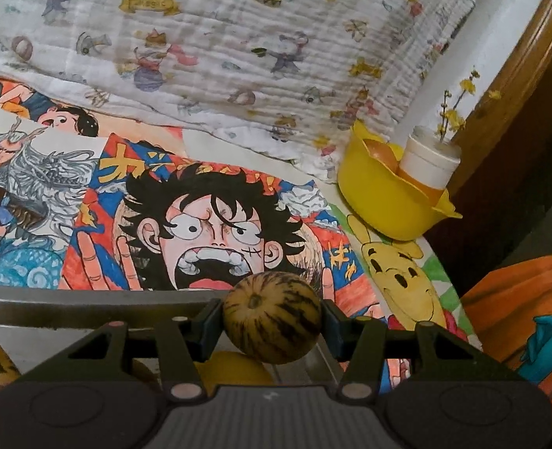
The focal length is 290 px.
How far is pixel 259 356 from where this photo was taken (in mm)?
125

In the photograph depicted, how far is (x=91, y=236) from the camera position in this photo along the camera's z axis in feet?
0.606

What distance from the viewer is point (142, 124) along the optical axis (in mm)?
321

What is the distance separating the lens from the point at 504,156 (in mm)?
380

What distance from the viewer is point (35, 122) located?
0.221 m

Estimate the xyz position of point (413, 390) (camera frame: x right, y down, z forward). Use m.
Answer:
(0.033, 0.038, 0.054)

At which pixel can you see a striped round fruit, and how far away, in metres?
(272, 317), 0.125 metres

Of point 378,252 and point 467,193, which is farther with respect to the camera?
point 467,193

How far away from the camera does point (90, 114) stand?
0.278 m

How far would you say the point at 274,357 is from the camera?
0.124 metres

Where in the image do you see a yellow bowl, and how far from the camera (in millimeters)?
(390,199), 360 millimeters

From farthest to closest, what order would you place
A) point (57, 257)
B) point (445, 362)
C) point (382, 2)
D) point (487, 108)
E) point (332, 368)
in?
point (487, 108), point (382, 2), point (332, 368), point (57, 257), point (445, 362)

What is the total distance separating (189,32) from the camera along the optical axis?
0.273 metres

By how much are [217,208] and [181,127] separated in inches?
6.09

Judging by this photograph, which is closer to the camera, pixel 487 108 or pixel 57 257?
pixel 57 257

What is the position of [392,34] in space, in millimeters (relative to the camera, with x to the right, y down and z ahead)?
(171, -280, 334)

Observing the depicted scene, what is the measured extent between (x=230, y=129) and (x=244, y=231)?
0.621ft

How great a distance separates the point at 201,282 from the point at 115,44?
0.287 metres

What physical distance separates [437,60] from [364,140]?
23.3cm
